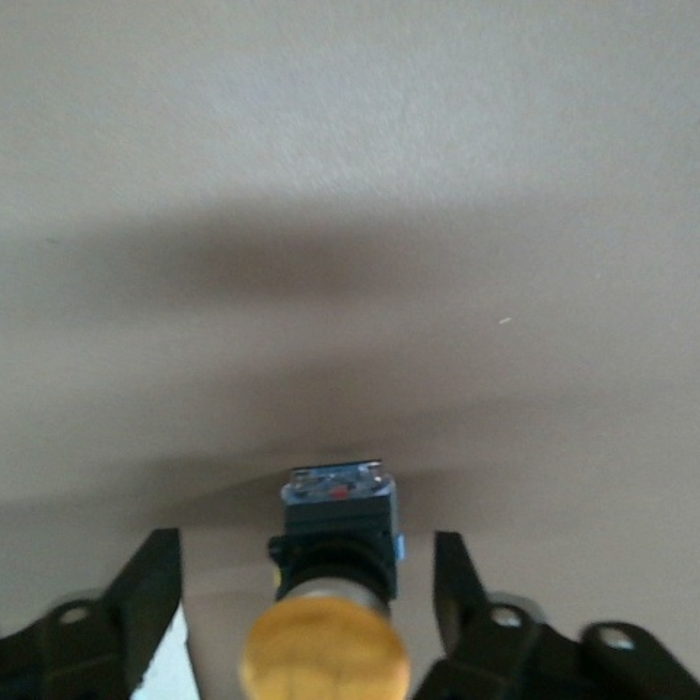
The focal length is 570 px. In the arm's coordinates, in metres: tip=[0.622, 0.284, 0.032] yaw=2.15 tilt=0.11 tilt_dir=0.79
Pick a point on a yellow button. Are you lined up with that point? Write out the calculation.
Yellow button: pixel (311, 648)
Going straight down, the gripper lands at: (312, 557)
Offset right in the image: about 0.001 m
Offset up in the image: about 0.005 m, after correcting for the viewing angle (in raw pixels, the point is below the landing spot)
Image right, in the arm's axes = (cos(yaw), sin(yaw)) = (cos(2.15), sin(2.15)) = (-0.547, 0.837)
Image up, in the arm's axes = (-sin(yaw), cos(yaw)) = (-0.837, -0.547)
Move = offset right * image right + offset up * image up = 0.001 * (-0.547, 0.837) + 0.005 * (-0.837, -0.547) = (-0.005, -0.002) m
Goal = tip + move = (0.622, 0.284) + (-0.005, -0.002) = (0.617, 0.282) m
Distance to move = sqrt((-0.005)^2 + (-0.002)^2) = 0.005 m
Lined up (within 0.02 m)? 0.005 < 0.02, so yes
